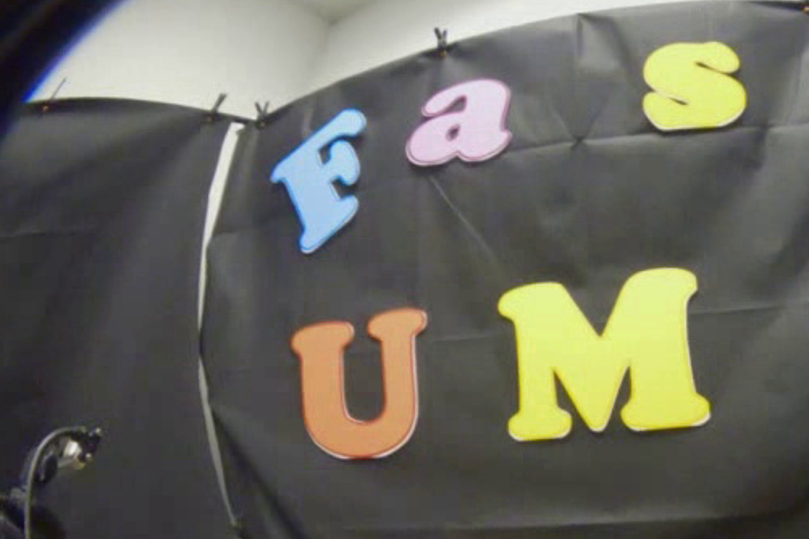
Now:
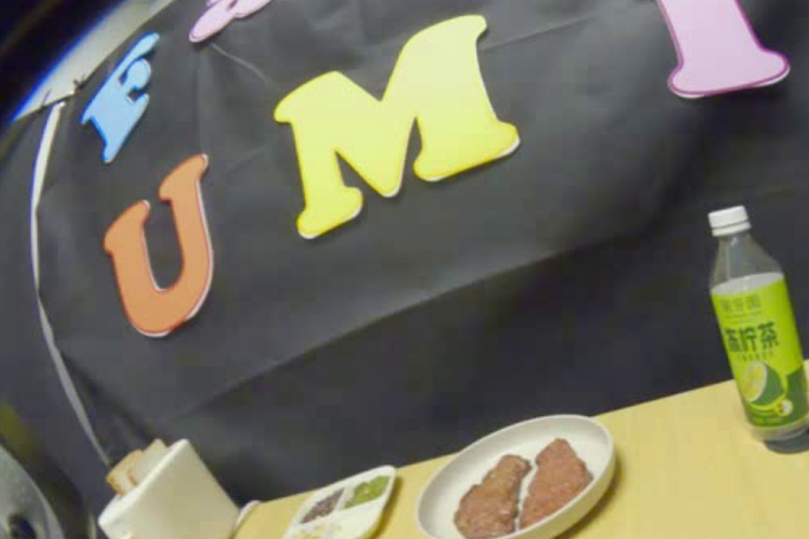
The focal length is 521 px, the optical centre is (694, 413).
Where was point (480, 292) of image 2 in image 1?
[655, 529]
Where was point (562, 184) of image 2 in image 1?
[737, 464]
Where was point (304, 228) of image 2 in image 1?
[515, 430]
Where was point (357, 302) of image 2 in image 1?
[548, 506]
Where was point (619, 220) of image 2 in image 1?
[777, 497]
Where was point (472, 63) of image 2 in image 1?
[681, 327]
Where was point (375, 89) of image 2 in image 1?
[596, 322]
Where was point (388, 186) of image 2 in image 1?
[596, 421]
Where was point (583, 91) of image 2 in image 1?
[768, 387]
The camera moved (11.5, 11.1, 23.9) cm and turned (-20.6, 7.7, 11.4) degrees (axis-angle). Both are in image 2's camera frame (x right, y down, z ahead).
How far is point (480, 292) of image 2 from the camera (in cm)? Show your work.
Same point in image 1: (655, 529)
Lens distortion: too large to triangulate
Depth by eye ~ 63.3 cm
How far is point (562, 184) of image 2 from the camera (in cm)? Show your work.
Same point in image 1: (737, 464)
Lens distortion: too large to triangulate
Depth by eye ~ 58.8 cm
